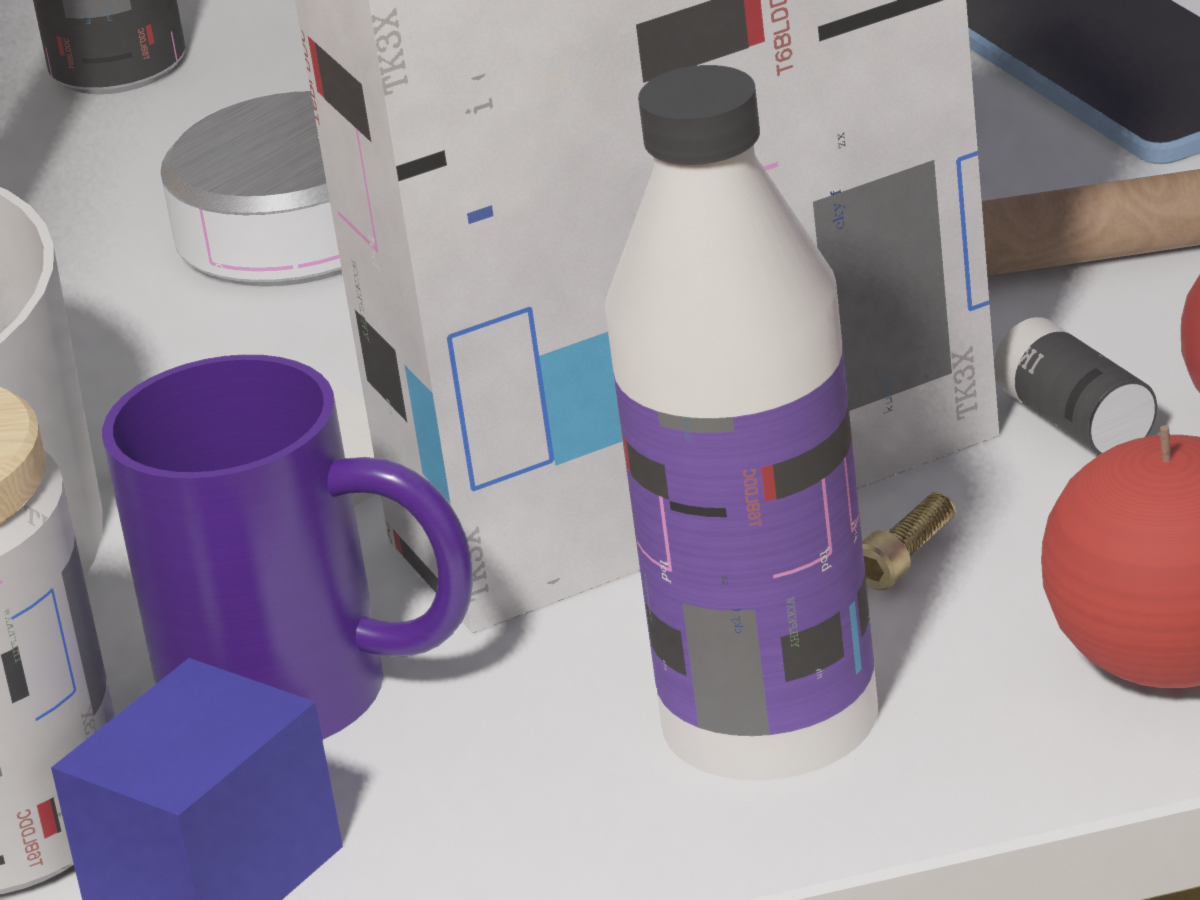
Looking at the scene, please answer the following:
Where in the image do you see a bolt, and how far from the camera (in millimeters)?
[904,541], 1166 millimeters

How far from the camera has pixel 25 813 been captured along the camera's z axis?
107.3 cm

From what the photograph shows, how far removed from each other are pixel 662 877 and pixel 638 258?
16.6 centimetres

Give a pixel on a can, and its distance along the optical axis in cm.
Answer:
(253,194), 134.7 cm

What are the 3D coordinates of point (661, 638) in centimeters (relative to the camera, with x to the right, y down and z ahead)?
(1.7, 5.1, 108.6)

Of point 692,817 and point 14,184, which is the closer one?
point 692,817

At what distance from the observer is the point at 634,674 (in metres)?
1.143

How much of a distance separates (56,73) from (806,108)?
455mm

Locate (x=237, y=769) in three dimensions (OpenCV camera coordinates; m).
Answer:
(-0.095, 0.083, 1.044)

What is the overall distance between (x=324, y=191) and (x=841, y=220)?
246mm

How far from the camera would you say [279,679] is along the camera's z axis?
1119 millimetres

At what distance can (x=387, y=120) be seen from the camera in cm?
108.2

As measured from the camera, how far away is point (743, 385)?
1027mm

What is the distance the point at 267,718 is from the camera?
1.060 metres

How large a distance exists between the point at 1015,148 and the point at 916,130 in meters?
0.230

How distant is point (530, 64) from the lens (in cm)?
109.4

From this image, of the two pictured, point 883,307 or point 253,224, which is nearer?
point 883,307

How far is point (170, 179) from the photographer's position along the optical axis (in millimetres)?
1369

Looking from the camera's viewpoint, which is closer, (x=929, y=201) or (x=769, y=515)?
(x=769, y=515)
